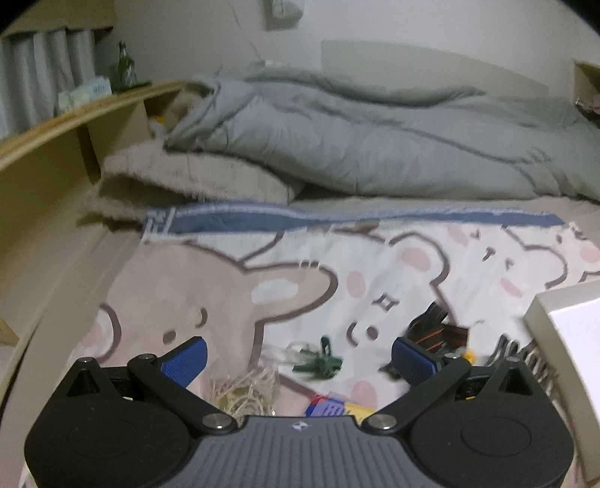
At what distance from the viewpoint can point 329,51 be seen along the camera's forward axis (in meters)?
0.817

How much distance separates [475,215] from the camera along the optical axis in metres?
0.489

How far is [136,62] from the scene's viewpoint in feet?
2.566

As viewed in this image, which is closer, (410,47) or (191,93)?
(191,93)

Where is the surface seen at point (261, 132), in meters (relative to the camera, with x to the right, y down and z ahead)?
(-0.076, -0.283, 0.507)

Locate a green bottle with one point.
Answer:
(126,68)

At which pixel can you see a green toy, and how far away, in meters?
(319, 362), 0.285 meters

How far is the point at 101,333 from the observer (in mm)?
298

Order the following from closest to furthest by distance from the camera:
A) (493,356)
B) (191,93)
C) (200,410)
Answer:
(200,410), (493,356), (191,93)

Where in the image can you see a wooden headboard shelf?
[75, 116]

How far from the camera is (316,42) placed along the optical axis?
79.7 cm

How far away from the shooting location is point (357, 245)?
0.438m

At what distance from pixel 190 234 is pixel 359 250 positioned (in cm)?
29.9

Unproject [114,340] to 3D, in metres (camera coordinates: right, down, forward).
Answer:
(-0.244, 0.087, 0.305)

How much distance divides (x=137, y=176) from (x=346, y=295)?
17.96 inches

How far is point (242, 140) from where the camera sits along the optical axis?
50.0 cm

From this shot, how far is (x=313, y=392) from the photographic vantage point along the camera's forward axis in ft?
0.924

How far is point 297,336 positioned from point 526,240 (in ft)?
1.560

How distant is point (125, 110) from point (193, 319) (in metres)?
0.761

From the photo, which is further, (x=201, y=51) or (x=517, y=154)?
(x=201, y=51)
